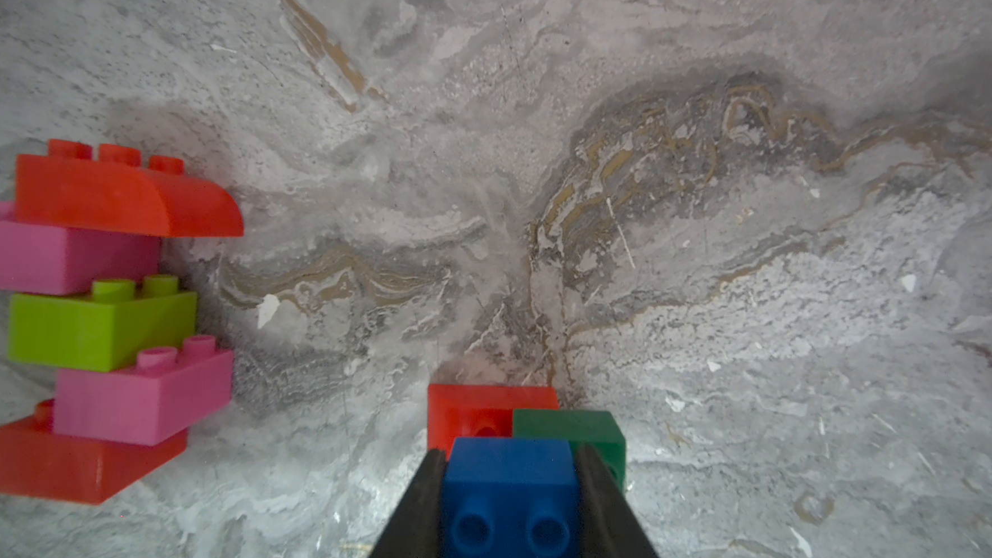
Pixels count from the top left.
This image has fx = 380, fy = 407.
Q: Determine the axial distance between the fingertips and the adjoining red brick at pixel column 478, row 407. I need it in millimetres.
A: Roughly 29 millimetres ahead of the tips.
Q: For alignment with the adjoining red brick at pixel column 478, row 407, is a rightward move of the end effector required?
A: no
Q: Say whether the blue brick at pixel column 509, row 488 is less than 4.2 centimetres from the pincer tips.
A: yes
